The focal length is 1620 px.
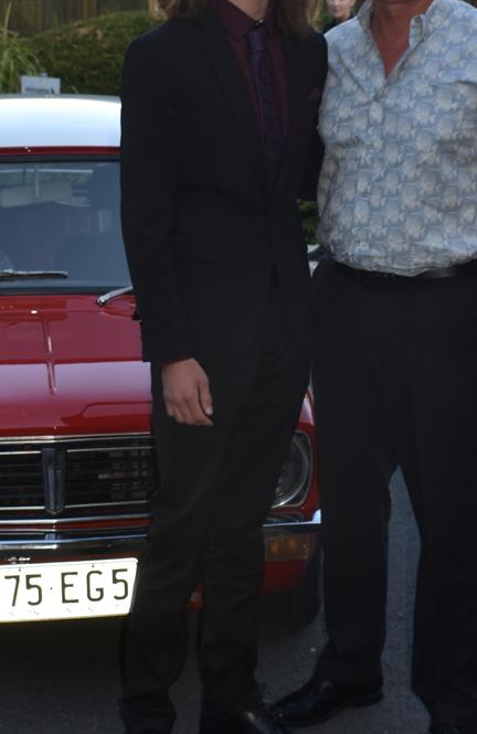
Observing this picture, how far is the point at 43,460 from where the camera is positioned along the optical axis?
14.4ft

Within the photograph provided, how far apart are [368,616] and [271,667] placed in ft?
1.84

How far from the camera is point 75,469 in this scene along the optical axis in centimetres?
443

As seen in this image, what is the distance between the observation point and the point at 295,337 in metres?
3.95

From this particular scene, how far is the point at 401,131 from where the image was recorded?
12.9ft

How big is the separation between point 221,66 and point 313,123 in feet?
1.12

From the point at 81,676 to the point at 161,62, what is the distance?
77.0 inches

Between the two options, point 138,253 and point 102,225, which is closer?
point 138,253

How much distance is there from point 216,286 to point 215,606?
83cm

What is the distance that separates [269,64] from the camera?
12.8 ft

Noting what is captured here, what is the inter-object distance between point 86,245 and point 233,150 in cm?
173

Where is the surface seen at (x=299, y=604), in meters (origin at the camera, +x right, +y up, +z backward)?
(0.19, -0.73, -5.02)

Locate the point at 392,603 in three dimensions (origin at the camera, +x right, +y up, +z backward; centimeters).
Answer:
(51, -79, -544)

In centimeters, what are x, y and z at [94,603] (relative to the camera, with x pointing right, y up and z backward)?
(-38, -63, -435)

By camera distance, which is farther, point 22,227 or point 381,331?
point 22,227

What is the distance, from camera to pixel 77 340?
15.9 ft

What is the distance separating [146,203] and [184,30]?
423 millimetres

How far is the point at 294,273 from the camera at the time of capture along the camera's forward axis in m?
3.95

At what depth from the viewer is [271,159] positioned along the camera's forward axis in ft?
12.7

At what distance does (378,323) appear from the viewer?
4.06m

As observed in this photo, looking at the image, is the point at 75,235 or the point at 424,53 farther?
the point at 75,235
